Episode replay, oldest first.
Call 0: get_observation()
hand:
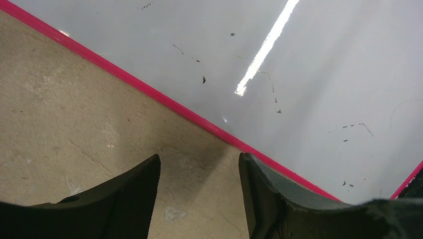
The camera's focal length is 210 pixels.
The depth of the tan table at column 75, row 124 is 0.134m.
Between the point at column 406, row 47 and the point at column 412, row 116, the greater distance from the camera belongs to the point at column 412, row 116.
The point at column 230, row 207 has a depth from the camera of 0.184m.
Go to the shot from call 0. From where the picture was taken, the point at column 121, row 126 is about 0.141m away.
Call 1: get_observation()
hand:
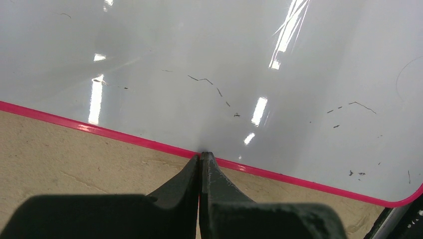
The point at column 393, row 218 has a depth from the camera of 0.199m.
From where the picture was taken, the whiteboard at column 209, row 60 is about 0.132m away.
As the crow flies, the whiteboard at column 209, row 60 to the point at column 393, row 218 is 0.225m.
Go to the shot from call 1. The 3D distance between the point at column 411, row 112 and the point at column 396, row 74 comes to 0.035m.
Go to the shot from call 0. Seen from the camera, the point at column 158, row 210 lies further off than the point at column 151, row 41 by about 0.040m.
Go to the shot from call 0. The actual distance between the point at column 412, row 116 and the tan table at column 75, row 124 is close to 0.282m.
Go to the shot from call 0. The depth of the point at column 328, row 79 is 0.165m.
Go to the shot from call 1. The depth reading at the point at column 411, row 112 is 0.158m.
